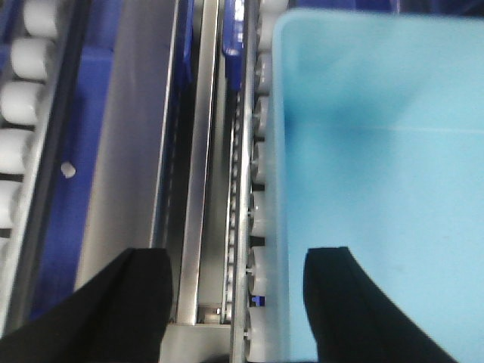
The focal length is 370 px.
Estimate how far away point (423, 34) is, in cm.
19.5
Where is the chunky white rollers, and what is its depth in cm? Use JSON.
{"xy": [23, 61], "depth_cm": 26.0}
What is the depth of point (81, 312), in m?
0.078
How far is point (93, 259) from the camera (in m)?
0.201
